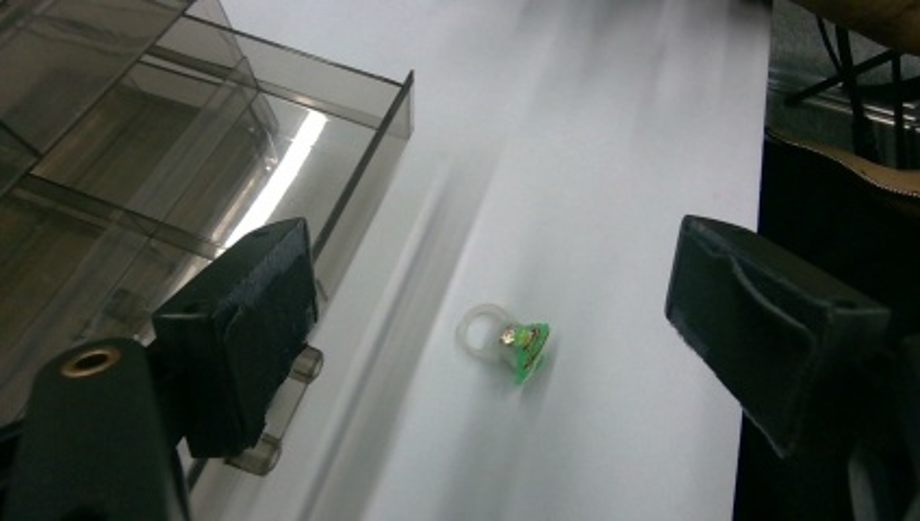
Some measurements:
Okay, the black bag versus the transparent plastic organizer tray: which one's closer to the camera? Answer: The transparent plastic organizer tray.
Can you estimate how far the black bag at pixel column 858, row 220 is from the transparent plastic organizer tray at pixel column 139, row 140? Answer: 394 mm.
